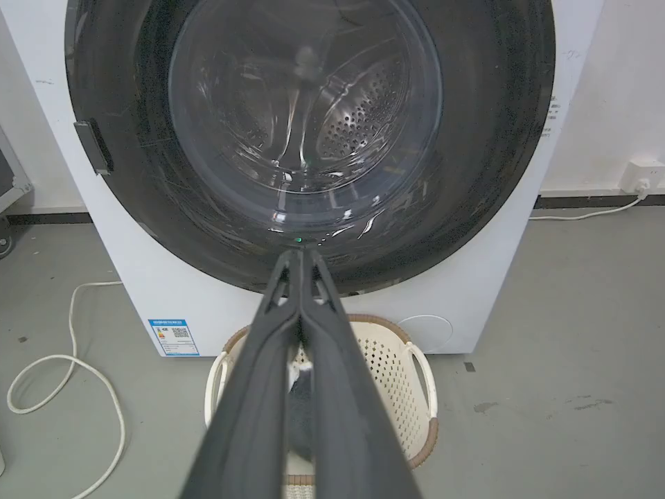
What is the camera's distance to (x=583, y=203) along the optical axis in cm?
106.4

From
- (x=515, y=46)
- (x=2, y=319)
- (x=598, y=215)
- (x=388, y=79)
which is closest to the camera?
(x=515, y=46)

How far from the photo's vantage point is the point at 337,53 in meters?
0.359

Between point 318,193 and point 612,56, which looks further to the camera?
point 612,56

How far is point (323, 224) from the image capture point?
465mm

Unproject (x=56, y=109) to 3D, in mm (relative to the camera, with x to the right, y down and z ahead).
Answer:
(-317, -161, 352)

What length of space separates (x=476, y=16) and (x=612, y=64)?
0.817 m

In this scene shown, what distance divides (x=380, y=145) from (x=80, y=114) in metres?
0.342

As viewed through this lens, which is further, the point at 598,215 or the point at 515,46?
the point at 598,215

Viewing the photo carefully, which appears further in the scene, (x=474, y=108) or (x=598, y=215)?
(x=598, y=215)

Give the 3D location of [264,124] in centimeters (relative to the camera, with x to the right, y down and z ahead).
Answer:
(-8.4, -15.3, 40.5)

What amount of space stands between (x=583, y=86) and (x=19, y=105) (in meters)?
1.510

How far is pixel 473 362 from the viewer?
0.671m

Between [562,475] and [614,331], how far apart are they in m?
0.360

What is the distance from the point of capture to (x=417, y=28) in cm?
33.4

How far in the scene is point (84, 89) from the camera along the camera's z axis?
31.5cm

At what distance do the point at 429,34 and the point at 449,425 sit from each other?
573 millimetres

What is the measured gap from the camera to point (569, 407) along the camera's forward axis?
1.965ft

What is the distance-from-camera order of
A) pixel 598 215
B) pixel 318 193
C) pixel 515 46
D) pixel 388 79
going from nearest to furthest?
pixel 515 46 < pixel 388 79 < pixel 318 193 < pixel 598 215

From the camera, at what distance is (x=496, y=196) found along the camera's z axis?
38.7cm

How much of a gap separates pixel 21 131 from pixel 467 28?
1189mm

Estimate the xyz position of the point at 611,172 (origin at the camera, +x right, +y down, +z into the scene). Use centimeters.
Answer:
(82.4, -22.7, 101.7)

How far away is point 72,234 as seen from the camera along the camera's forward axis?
1033 millimetres
